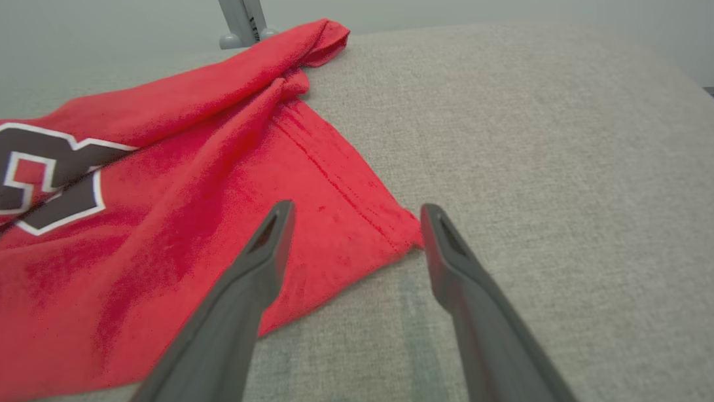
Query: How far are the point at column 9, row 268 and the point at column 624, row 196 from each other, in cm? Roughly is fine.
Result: 29 cm
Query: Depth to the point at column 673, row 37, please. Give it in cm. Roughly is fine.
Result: 58 cm
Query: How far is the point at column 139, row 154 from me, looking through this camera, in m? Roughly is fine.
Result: 0.17 m
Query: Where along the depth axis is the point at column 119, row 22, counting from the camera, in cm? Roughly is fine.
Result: 51 cm
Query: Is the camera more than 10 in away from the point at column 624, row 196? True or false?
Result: False
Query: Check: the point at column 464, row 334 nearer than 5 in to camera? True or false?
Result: True
